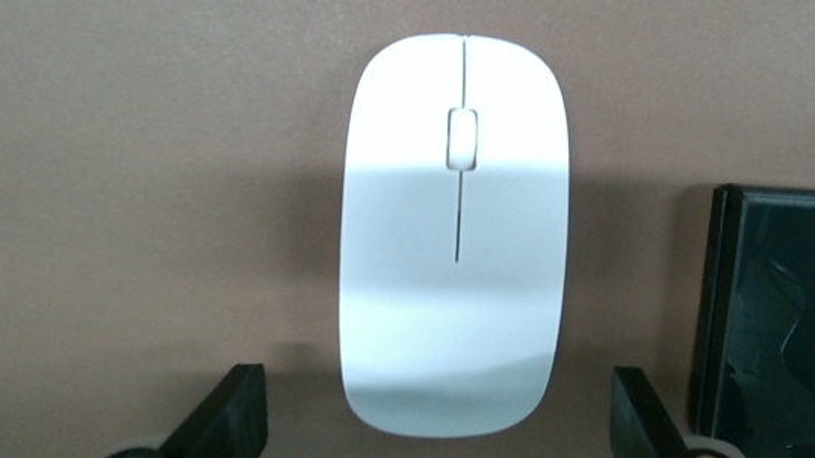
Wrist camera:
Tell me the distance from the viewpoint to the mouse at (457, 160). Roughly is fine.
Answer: 6 inches.
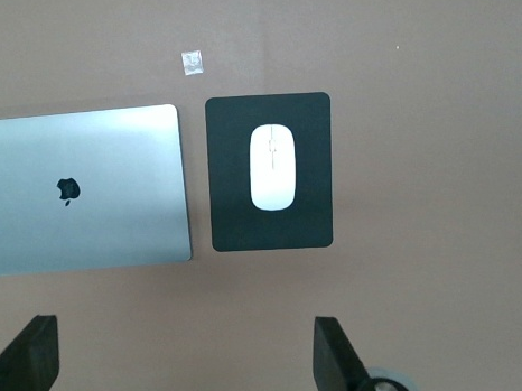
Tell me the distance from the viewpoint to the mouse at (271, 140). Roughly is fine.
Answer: 22 inches.
